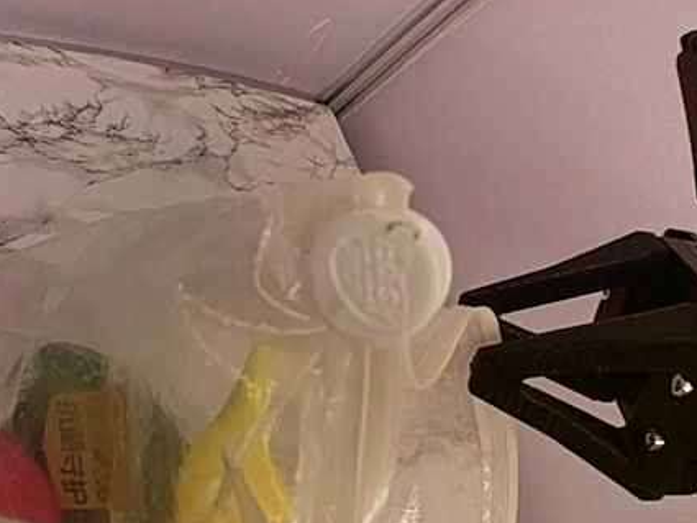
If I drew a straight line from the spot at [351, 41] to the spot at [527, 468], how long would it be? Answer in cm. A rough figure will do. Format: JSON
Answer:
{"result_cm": 52}
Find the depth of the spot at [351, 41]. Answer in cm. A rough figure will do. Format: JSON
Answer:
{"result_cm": 62}
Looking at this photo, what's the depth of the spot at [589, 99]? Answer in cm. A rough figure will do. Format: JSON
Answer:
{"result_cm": 52}
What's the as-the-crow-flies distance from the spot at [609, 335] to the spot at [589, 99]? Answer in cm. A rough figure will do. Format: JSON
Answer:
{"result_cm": 45}
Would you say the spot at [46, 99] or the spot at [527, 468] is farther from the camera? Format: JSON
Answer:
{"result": "spot at [527, 468]"}
